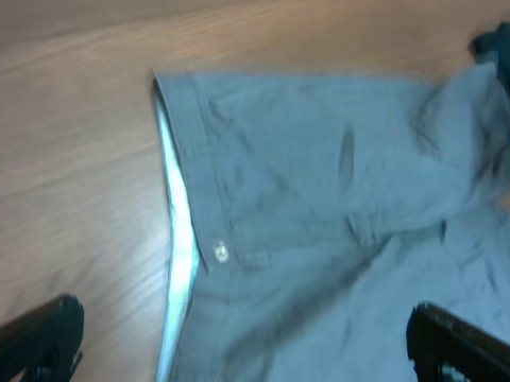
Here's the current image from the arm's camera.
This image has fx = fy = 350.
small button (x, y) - 221,253
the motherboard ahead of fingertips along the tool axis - can't see any motherboard
